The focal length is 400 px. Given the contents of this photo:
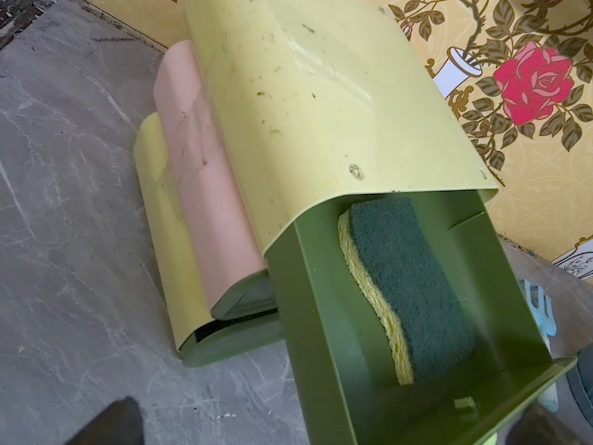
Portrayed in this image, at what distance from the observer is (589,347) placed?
0.603 m

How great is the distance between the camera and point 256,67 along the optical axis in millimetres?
217

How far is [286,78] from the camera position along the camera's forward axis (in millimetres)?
213

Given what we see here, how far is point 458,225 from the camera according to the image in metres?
0.326

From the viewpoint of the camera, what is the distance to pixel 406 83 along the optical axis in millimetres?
290

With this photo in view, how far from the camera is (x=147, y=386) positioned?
31.5 cm

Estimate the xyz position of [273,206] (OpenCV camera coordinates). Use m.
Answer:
(-0.011, -0.009, 0.206)

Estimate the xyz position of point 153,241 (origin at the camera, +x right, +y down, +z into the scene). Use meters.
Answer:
(-0.126, 0.014, 0.361)

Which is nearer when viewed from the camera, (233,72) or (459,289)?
(233,72)

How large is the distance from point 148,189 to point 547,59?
1.792 feet

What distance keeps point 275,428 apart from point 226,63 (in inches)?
10.91

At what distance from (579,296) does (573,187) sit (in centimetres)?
23.2

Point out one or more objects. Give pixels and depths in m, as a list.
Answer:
- drawer (313, 334): 0.187 m

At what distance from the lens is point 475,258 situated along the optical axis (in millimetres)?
316

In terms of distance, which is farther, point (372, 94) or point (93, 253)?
point (93, 253)

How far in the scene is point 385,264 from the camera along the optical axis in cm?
25.6

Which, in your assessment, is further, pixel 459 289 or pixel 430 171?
pixel 459 289

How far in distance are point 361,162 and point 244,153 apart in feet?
0.221
